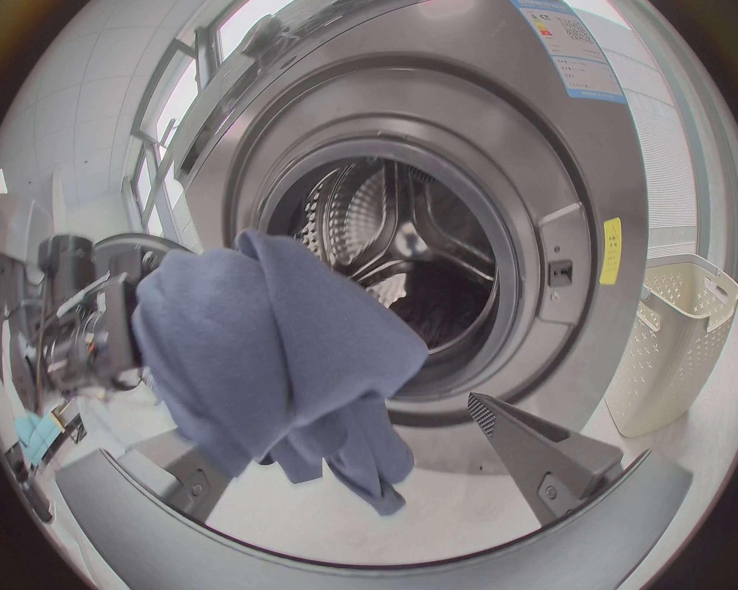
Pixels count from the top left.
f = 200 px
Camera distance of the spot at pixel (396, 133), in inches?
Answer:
5.2 in
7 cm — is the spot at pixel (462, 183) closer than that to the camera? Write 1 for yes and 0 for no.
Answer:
0
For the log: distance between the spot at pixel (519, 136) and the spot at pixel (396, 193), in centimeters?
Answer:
33.5 cm
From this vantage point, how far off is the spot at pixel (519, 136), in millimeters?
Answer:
99 mm
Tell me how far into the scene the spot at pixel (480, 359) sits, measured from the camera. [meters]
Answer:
0.193 m
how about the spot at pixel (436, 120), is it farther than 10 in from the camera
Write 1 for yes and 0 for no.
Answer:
0
